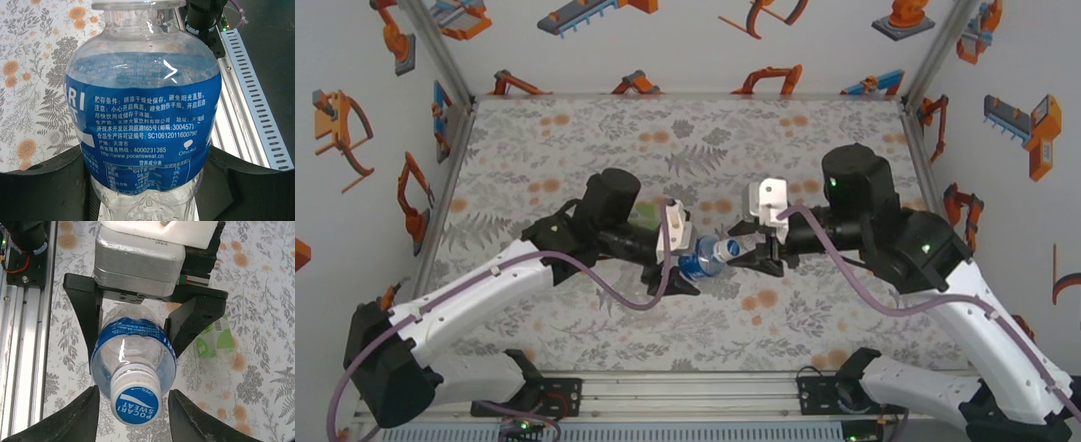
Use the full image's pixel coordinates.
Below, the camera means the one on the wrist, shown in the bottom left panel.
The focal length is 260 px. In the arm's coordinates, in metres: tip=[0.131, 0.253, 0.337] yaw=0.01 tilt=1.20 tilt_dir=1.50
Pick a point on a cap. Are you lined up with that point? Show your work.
Cap: pixel (137, 401)
Spot straight below the gripper: (133, 394)
Offset right in the image ~ 0.001 m
Offset up in the image ~ -0.005 m
Image right, in the arm's axes = (cos(yaw), sin(yaw)) = (cos(0.01), sin(0.01)) = (1.000, 0.010)
Image up, in the arm's axes = (-sin(yaw), cos(yaw)) = (-0.010, 1.000)
Move = offset right * image right + offset up * image up = 0.001 * (1.000, 0.010) + (-0.005) * (-0.010, 1.000) = (0.001, -0.005) m
Goal = tip + move = (0.131, 0.253) + (0.001, -0.005) = (0.132, 0.248) m
Distance to move = sqrt(0.001**2 + (-0.005)**2) = 0.005 m
Lined up (within 0.02 m)? 0.005 < 0.02, so yes
